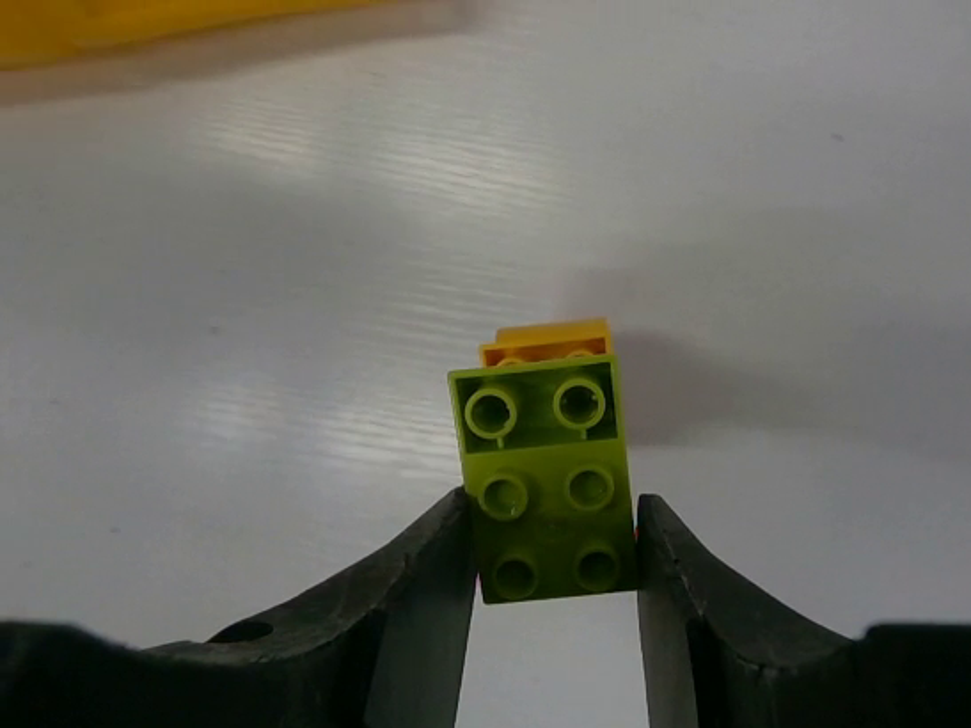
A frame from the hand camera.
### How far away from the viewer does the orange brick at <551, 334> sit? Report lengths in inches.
6.3 inches

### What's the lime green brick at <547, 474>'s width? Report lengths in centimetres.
3.1 centimetres

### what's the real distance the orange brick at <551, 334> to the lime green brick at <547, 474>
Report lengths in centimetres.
4.2 centimetres

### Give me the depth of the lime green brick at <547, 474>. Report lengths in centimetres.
13.0 centimetres

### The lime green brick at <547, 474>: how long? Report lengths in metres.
0.046 metres

